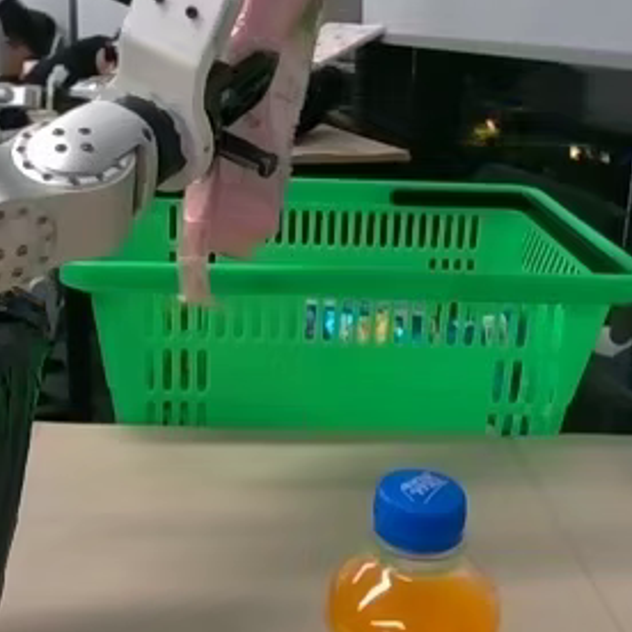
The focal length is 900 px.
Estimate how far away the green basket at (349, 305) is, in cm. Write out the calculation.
Real size ~ 34.5 cm
Opposite edges: (94, 298), (604, 313)
Size in pixels = sqrt((604 - 94)**2 + (313 - 298)**2) = 510 px
Distance = focal length * real size / size in pixels = 900 * 34.5 / 510 = 60.9 cm
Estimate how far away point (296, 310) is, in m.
0.616
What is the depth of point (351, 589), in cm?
28.9
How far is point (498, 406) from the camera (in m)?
0.621
